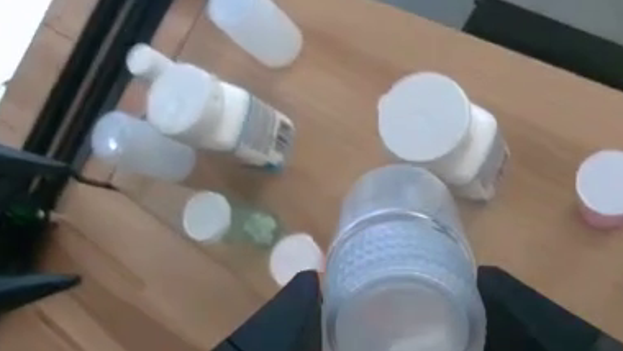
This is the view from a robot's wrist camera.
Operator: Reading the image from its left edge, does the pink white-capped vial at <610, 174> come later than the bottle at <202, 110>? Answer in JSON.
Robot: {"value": "yes"}
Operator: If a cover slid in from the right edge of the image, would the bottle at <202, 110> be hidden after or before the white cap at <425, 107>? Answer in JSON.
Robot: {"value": "after"}
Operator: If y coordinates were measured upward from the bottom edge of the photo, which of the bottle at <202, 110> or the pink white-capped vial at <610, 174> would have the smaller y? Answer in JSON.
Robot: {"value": "the pink white-capped vial"}
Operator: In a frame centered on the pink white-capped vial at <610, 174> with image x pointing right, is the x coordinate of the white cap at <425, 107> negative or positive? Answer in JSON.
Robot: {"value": "negative"}
